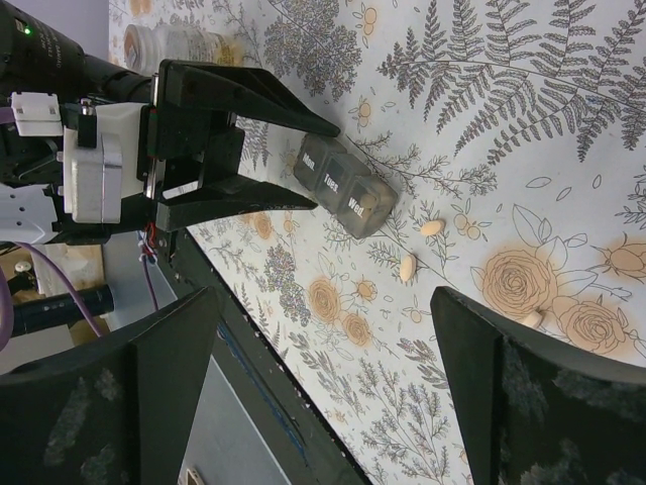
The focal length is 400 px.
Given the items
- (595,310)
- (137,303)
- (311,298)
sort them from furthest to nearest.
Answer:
(137,303)
(311,298)
(595,310)

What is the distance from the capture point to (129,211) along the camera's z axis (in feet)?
1.96

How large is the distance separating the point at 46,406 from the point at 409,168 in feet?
0.78

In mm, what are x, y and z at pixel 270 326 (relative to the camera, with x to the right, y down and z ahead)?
(-62, 87, 429)

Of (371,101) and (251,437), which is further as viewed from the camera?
(251,437)

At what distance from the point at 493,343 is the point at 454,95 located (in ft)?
0.58

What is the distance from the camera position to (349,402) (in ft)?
1.15

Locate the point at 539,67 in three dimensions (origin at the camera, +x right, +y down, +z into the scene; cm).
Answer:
(10.6, -8.9, 19.5)

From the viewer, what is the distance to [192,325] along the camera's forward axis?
124mm

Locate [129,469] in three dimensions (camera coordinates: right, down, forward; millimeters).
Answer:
(-43, 49, 85)

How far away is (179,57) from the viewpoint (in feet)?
1.11

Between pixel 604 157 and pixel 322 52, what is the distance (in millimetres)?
207

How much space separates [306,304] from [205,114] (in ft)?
0.62

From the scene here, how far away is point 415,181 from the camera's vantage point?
0.26 m

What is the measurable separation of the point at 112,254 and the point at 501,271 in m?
0.86

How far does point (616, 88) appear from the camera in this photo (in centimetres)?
17.4

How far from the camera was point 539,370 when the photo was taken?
0.08 metres

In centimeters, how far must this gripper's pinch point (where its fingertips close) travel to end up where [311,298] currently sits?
21.9

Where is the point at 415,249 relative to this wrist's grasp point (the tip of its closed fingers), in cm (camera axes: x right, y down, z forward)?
(6.2, -1.8, 12.1)

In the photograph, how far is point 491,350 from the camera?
0.321ft

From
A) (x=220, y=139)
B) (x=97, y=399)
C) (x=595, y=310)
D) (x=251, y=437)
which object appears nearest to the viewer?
(x=97, y=399)

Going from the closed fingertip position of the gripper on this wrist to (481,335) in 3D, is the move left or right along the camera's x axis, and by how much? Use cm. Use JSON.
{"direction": "right", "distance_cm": 4.3}

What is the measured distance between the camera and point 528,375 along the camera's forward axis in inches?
3.13

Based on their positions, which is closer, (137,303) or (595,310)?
(595,310)

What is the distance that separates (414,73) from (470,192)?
8.3 cm

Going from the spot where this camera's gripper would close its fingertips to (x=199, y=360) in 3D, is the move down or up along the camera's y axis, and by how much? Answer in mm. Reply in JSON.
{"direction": "down", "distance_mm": 18}

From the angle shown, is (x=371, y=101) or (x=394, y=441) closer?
(x=371, y=101)
